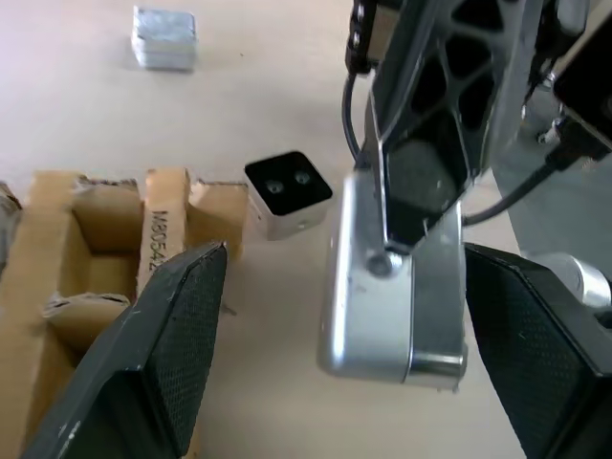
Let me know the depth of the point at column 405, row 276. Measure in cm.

7.6

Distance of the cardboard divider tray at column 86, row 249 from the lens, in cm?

16.3

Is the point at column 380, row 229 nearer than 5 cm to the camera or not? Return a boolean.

False

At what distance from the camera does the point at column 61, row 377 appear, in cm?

13.1

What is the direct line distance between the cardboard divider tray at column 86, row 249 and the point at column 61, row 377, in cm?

5.5

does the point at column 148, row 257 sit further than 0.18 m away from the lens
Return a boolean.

False

